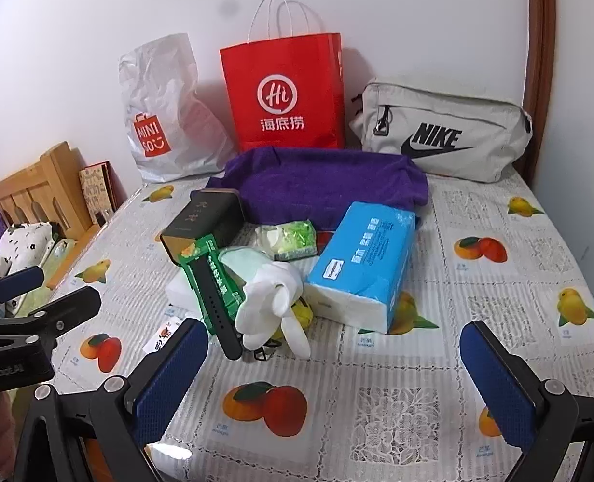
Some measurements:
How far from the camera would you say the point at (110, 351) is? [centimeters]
Close to 31.5 centimeters.
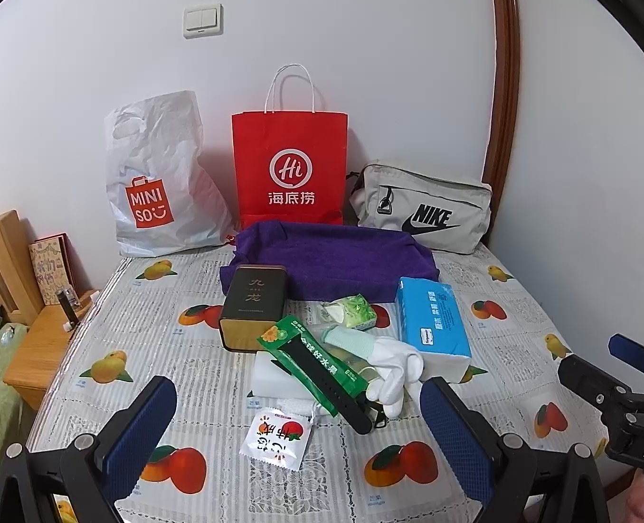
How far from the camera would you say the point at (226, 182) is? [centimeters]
Close to 66.8 centimeters.
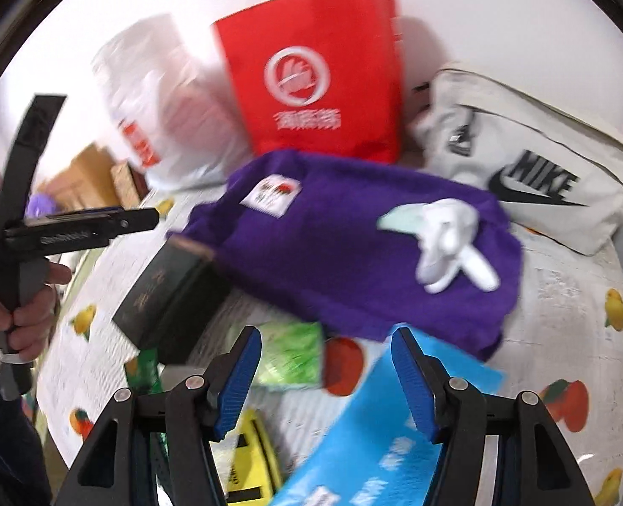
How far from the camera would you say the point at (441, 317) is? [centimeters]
Close to 18.8 centimeters.
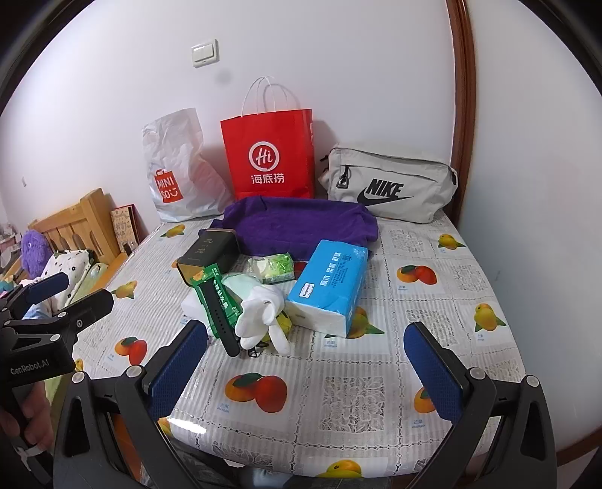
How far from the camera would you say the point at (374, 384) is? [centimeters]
Close to 25.3 centimeters.
